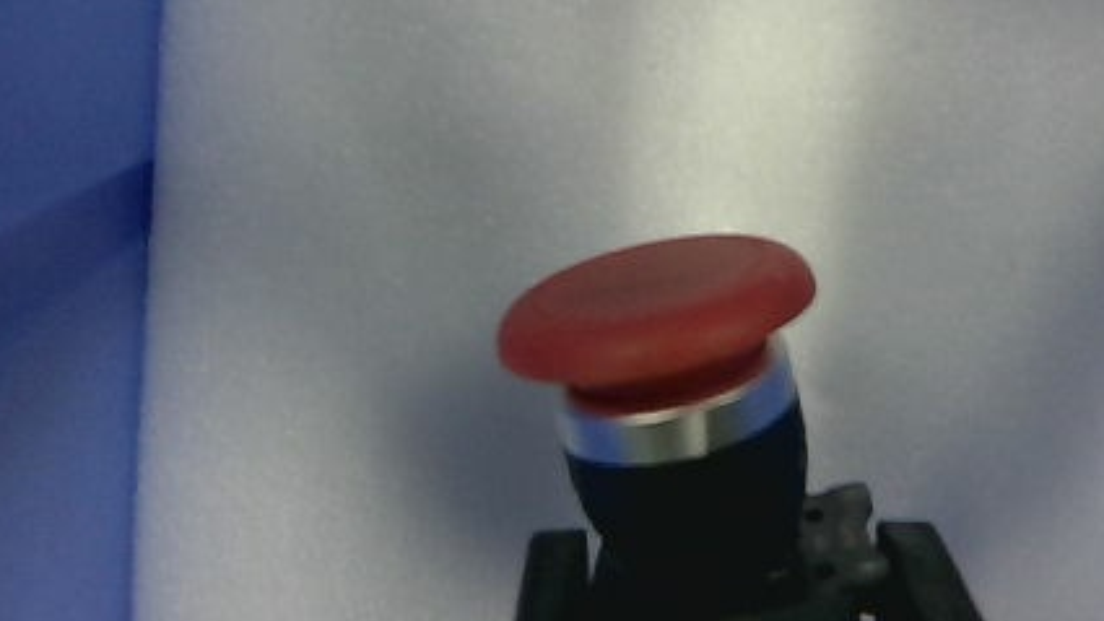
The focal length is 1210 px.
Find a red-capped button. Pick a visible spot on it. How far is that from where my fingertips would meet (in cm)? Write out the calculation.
Where the fingertips would meet: pixel (730, 599), depth ≈ 16.0 cm
Red-capped button: pixel (632, 326), depth ≈ 13.5 cm
Ahead = object depth - fingertip depth = 13.5 - 16.0 = -2.5 cm
Right of the fingertips ≈ -1.3 cm
Down from the fingertips ≈ -4.0 cm
Distance = √(ahead² + right² + down²) = √((-2.5)² + (-1.3)² + (-4.0)²) = 4.9 cm
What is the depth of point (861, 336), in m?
0.190
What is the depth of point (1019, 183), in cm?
18.7
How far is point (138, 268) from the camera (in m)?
0.177
